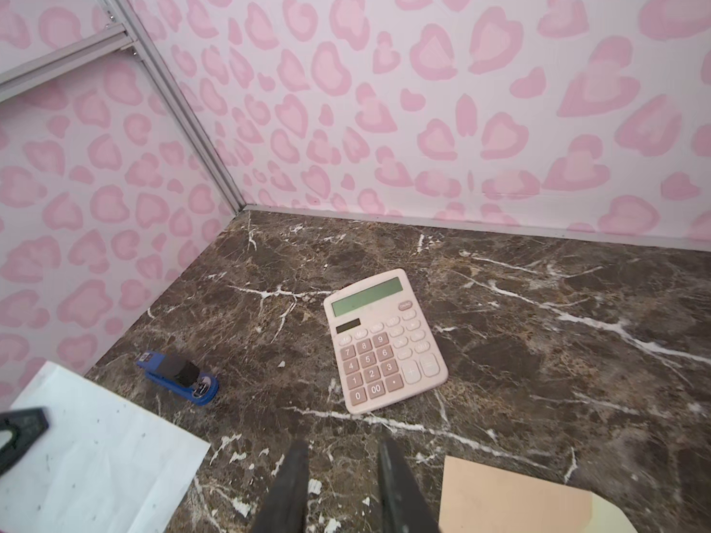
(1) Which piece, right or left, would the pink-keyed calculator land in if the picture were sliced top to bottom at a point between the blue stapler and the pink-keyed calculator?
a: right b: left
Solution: a
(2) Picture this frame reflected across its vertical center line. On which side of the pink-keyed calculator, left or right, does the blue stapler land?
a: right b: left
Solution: a
